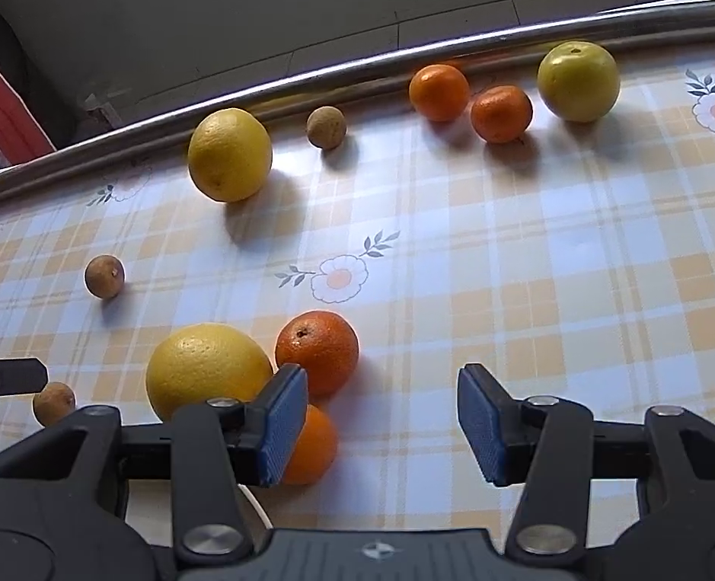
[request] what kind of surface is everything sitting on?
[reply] a checked tablecloth with flowers
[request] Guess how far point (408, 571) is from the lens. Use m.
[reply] Approx. 0.055 metres.
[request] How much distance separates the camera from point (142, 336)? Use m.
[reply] Approx. 0.326 metres.
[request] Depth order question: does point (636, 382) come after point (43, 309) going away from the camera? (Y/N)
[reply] N.
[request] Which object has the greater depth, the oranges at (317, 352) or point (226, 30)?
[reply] Point (226, 30).
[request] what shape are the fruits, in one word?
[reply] round
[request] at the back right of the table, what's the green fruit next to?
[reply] two small orange fruits
